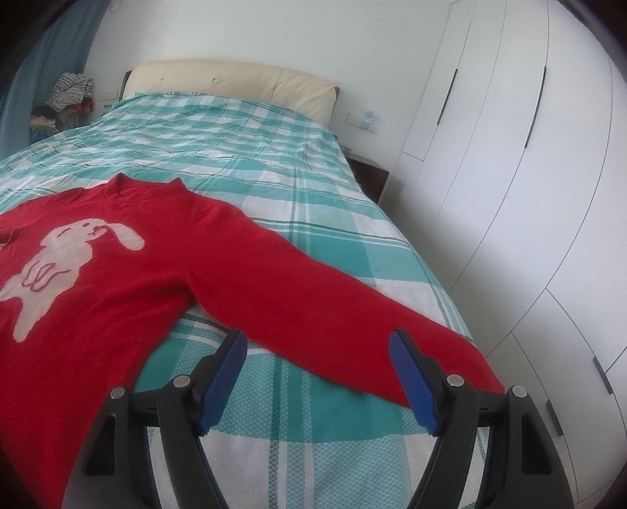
How far is point 404,352 from where the picture was taken?
Answer:
3.8 inches
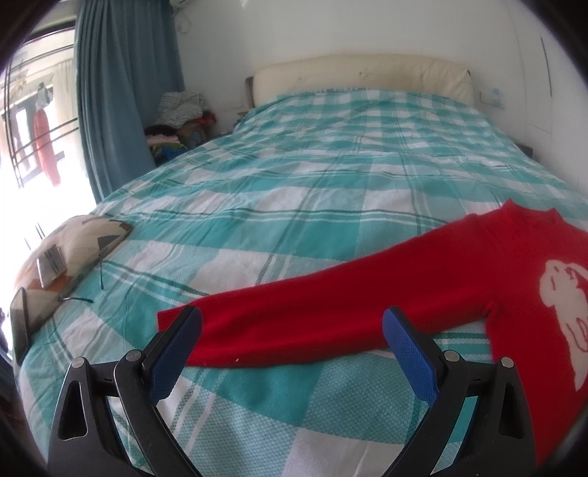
How far is the teal-and-white checked bed at pixel 312,191 from where the picture was taken?
Answer:
14.6 inches
